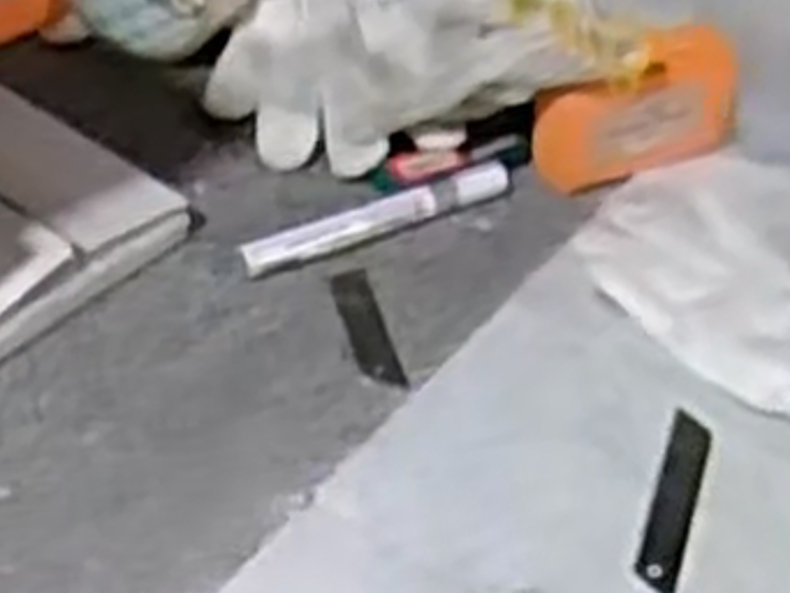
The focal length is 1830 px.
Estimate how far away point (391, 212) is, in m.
0.836
